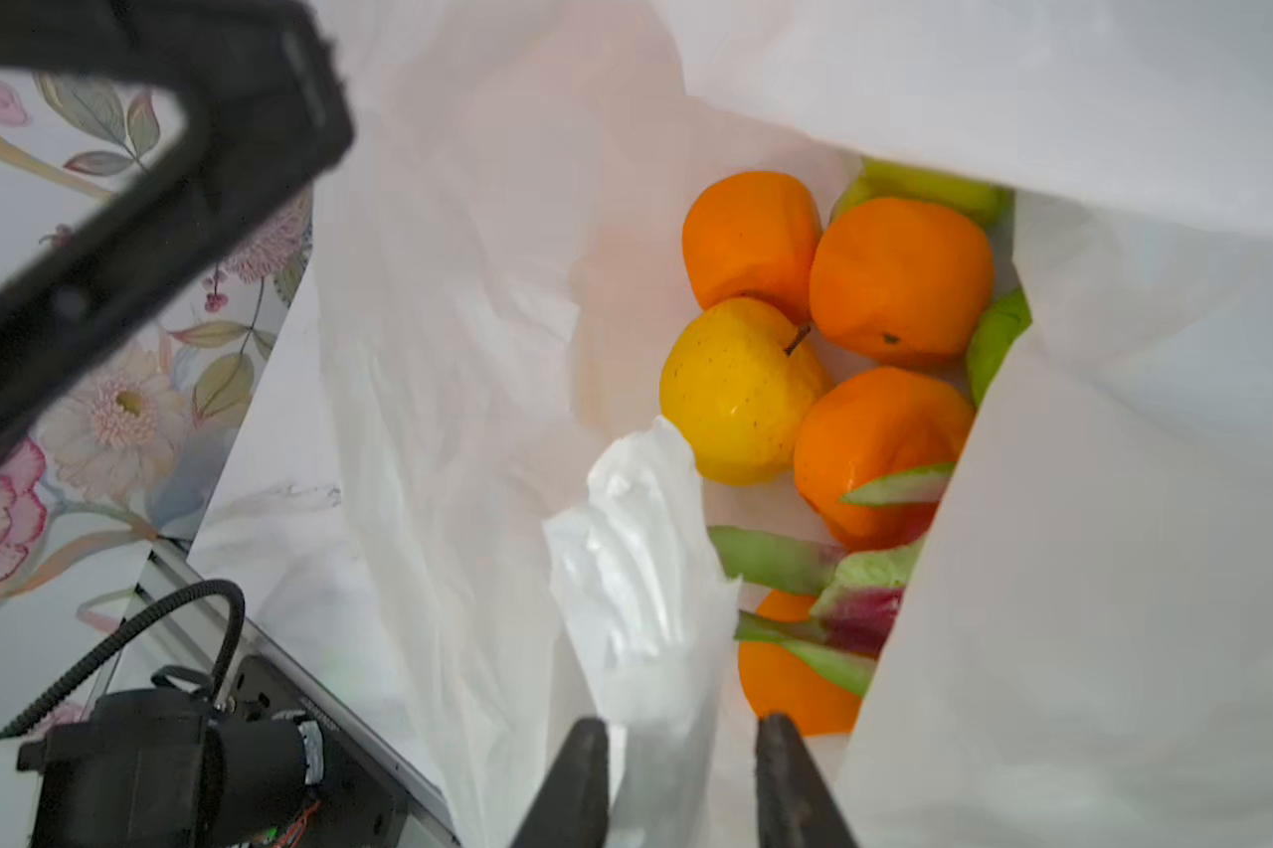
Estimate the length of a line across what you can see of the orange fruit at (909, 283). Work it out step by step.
Physical size ≈ 7.1 cm
Edges: (813, 259), (989, 303)
Size in pixels = √((989 - 813)² + (303 - 259)²) = 181 px
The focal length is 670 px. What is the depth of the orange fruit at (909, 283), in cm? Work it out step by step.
Depth = focal length × physical size / size in pixels = 670 × 7.1 / 181 = 26.3 cm
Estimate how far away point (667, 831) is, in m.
0.087
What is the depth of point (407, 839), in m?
0.381
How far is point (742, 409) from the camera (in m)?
0.276
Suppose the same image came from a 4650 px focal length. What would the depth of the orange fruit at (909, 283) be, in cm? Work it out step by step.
Depth = focal length × physical size / size in pixels = 4650 × 7.1 / 181 = 182.4 cm
